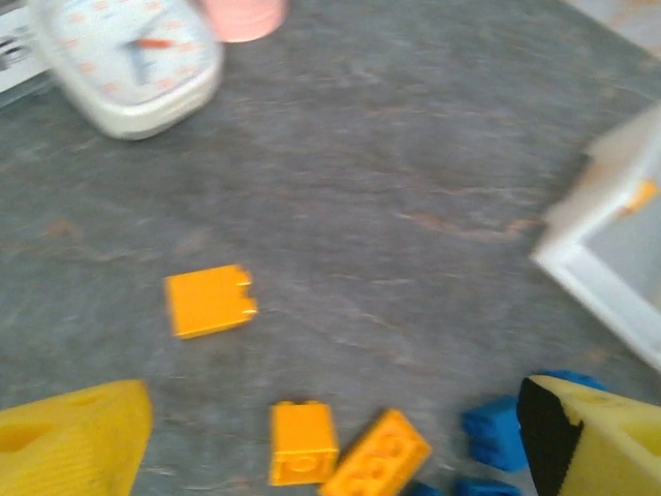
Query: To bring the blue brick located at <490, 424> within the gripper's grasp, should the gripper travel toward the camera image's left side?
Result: no
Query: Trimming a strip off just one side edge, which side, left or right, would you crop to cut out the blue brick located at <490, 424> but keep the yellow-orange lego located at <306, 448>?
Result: right
